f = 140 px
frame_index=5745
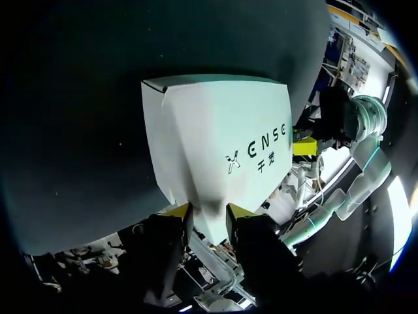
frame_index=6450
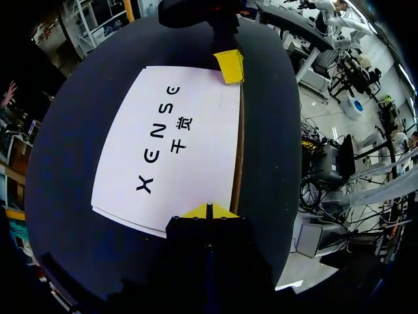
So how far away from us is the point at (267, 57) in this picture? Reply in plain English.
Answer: I'd say 244 millimetres.
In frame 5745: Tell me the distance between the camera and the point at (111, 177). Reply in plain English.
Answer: The camera is 123 millimetres from the point at (111, 177).
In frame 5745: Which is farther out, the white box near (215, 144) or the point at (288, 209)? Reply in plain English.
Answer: Looks like the point at (288, 209).
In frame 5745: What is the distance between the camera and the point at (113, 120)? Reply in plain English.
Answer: The depth is 93 millimetres.
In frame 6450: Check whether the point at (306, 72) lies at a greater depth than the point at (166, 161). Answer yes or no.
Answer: yes
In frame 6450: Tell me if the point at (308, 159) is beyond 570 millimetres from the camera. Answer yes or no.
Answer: yes
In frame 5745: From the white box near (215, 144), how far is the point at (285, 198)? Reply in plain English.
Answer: Roughly 5904 millimetres.
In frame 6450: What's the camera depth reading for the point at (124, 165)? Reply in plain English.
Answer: Looks like 121 millimetres.
